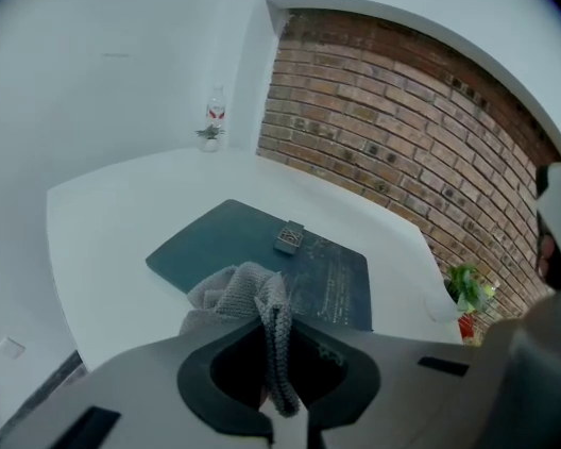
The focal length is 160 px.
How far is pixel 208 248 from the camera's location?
14.6 centimetres

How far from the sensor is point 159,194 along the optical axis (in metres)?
0.23

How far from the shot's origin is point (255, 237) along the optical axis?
17.6cm

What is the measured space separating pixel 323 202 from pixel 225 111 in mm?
513

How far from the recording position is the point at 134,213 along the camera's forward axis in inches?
6.87

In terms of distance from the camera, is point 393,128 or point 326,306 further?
point 393,128

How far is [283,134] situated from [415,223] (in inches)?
28.28

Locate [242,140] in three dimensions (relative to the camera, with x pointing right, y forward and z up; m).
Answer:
(-0.167, 0.681, 0.382)

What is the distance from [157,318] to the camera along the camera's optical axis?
0.09 meters

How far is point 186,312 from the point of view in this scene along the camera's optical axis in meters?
0.10

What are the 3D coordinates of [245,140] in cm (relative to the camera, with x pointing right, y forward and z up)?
(-15.6, 69.8, 39.0)

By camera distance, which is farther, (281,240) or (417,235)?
(417,235)

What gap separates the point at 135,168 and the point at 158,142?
0.22 metres

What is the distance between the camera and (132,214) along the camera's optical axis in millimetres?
171

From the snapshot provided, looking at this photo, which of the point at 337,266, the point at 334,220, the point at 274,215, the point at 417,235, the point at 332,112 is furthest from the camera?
the point at 332,112

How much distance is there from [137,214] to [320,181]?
46.0 cm

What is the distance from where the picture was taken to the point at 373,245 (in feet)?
0.85

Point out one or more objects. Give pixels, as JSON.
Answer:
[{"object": "rough red brick wall", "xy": [391, 105]}]
